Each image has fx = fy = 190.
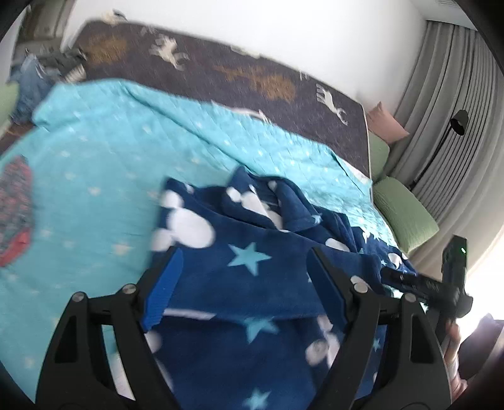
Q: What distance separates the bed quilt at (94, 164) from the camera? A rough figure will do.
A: about 326 mm
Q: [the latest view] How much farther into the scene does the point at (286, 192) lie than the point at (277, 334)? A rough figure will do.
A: about 214 mm
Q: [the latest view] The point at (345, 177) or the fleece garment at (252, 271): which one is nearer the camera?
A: the fleece garment at (252, 271)
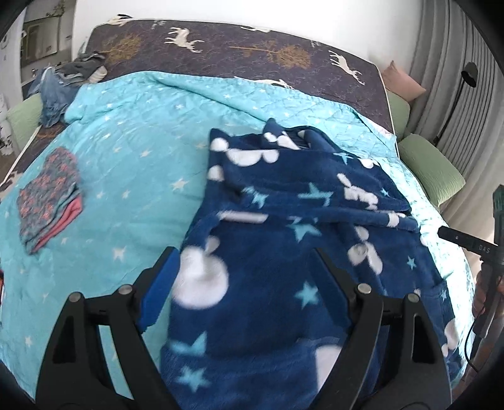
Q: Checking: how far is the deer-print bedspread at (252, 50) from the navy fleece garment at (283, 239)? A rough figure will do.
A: about 983 mm
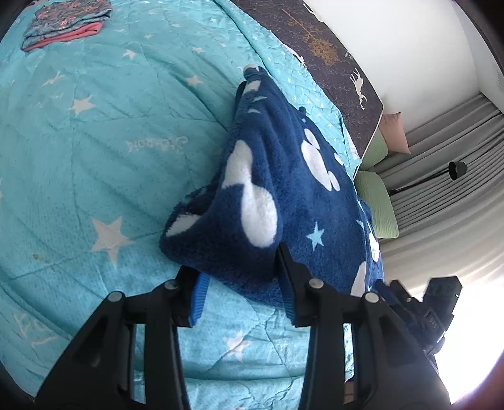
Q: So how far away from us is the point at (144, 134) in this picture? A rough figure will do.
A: about 124 mm
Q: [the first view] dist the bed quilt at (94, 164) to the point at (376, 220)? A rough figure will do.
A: about 986 mm
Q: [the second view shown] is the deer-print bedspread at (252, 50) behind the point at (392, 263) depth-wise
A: yes
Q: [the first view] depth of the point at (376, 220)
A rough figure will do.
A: about 696 mm
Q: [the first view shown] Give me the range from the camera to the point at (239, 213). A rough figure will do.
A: about 290 mm
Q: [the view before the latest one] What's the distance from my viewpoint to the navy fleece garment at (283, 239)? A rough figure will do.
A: about 199 mm
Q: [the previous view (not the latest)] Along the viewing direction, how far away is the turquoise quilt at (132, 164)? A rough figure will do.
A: about 332 mm
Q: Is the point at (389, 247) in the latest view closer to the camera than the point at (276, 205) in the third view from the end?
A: no
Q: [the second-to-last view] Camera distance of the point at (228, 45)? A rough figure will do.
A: about 762 mm
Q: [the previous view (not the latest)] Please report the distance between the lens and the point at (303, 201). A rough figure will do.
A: about 226 mm
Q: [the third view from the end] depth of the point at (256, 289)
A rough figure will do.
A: about 205 mm
